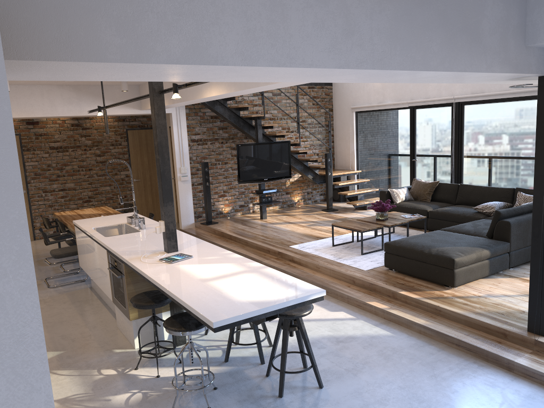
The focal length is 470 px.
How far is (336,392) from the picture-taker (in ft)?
11.6

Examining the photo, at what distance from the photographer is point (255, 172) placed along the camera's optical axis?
8.96m

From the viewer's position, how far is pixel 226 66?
206 cm

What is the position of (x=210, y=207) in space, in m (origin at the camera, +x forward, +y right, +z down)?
(9.15, -1.19, -0.06)

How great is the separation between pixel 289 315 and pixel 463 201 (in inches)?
210

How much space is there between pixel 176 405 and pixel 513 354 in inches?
105

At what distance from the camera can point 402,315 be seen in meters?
4.61

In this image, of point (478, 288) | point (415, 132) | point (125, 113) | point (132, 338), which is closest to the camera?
point (132, 338)

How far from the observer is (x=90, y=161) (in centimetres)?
989

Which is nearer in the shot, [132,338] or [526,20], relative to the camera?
[526,20]

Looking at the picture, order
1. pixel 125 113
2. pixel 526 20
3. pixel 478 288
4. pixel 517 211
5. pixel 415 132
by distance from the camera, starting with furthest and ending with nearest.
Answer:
pixel 415 132 > pixel 125 113 > pixel 517 211 > pixel 478 288 > pixel 526 20

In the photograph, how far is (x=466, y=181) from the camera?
8.36 meters

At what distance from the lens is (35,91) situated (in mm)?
7653

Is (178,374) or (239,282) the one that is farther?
(178,374)

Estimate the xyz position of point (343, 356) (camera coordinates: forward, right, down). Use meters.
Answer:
(4.07, 0.62, 1.26)

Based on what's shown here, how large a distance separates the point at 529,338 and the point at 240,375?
2.36 metres

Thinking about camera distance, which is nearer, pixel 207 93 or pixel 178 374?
pixel 178 374

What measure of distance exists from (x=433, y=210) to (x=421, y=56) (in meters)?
5.19

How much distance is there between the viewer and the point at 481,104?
26.0 feet

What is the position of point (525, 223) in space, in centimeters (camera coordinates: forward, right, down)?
(553, 298, 14)

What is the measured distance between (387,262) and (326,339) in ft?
5.41

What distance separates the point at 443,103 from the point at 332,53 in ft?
22.4

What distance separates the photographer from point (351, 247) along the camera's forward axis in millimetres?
6860
